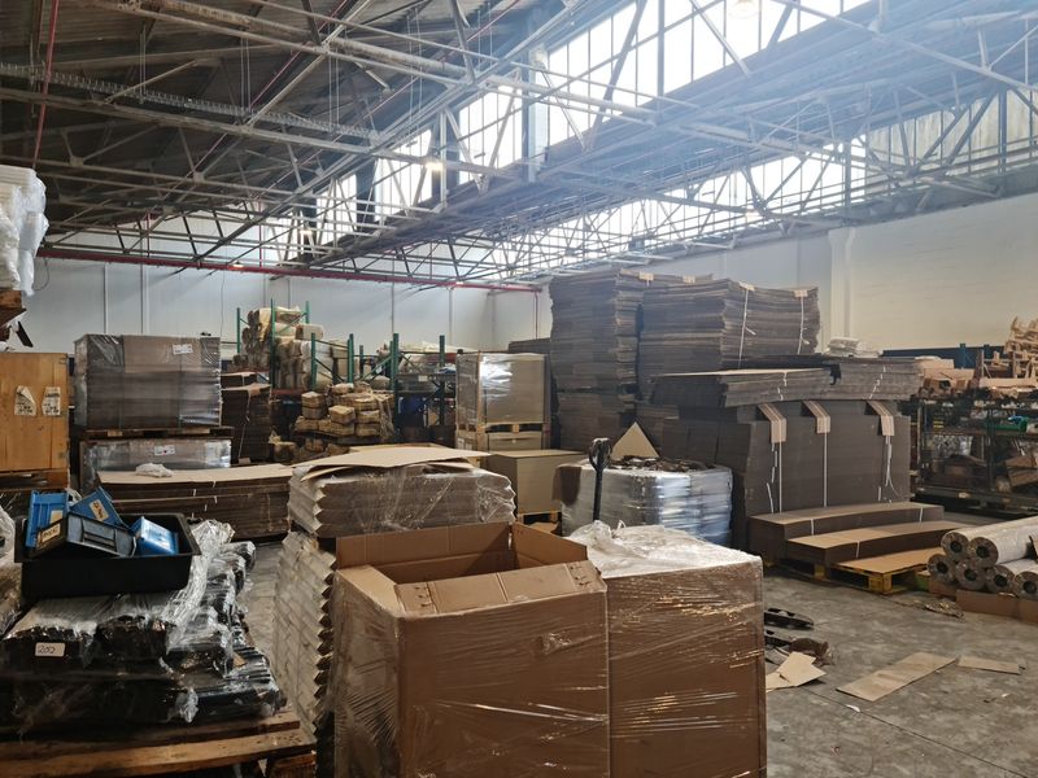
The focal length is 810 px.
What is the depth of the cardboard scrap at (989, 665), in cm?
438.0
